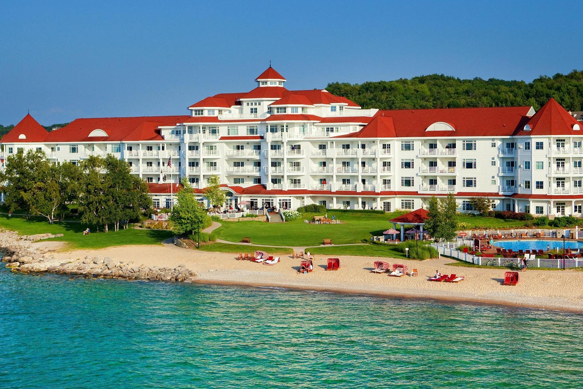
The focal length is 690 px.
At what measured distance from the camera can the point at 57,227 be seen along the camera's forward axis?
69355 millimetres

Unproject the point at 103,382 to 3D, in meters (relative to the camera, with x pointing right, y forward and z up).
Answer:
(-7.99, 29.81, -8.01)

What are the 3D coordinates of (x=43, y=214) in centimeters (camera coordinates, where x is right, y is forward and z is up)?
(-2565, 7217, -205)

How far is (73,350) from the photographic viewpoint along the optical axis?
1333 inches

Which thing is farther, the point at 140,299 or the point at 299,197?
the point at 299,197

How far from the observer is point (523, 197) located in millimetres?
66650

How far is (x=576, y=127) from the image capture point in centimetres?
6811

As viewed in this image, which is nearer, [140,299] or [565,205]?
[140,299]

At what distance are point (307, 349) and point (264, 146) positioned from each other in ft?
159

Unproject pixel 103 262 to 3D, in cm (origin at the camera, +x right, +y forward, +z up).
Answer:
(-1420, 5264, -516)

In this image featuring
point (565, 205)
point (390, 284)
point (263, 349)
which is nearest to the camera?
point (263, 349)

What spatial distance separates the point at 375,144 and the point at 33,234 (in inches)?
1417

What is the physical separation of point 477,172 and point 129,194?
35444 millimetres

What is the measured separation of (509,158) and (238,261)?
3423 centimetres

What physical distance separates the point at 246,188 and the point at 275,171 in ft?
13.5

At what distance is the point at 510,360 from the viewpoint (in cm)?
3046

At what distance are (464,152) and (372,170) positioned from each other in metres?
10.0

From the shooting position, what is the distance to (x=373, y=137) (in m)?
74.0

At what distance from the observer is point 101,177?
66.5 meters

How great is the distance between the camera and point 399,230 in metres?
54.3

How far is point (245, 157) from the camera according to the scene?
3152 inches

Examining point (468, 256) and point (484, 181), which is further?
point (484, 181)

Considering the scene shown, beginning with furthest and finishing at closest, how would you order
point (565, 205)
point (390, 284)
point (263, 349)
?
point (565, 205) → point (390, 284) → point (263, 349)
